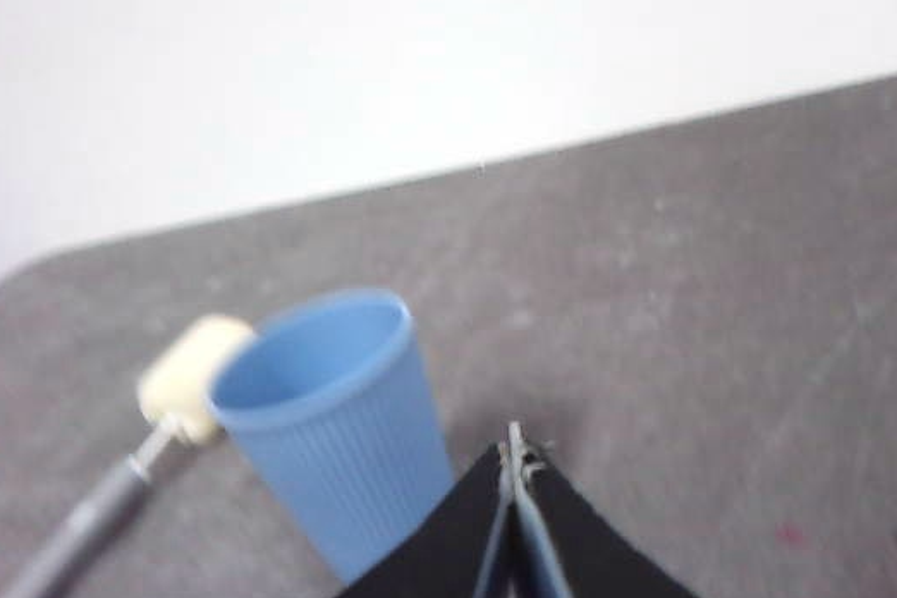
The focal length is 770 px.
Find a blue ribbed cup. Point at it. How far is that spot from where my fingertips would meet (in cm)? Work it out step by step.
Where the fingertips would meet: at (513, 463), depth ≈ 13.4 cm
Blue ribbed cup: at (325, 402), depth ≈ 26.5 cm
Forward = object depth - fingertip depth = 26.5 - 13.4 = 13.1 cm
Right of the fingertips ≈ -6.4 cm
Down from the fingertips ≈ 0.5 cm
Distance = √(forward² + right² + down²) = √(13.1² + (-6.4)² + 0.5²) = 14.6 cm
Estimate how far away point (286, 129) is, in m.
0.83
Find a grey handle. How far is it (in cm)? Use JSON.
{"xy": [124, 487], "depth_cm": 43.0}
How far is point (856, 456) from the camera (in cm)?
31.6
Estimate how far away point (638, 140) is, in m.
0.74
